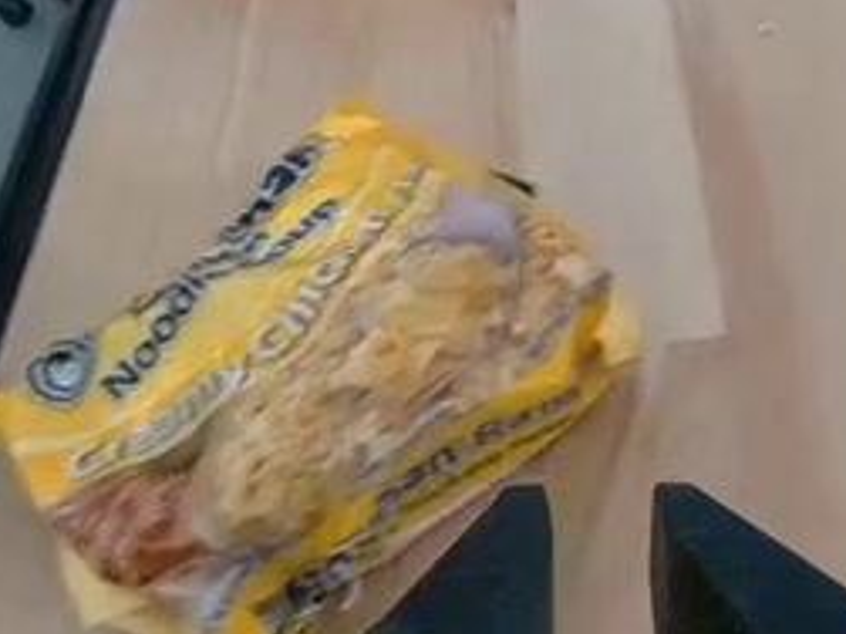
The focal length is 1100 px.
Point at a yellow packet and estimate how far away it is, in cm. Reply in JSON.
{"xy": [251, 433], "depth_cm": 21.2}
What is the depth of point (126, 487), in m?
0.218
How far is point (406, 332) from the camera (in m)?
0.216
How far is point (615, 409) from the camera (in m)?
0.241
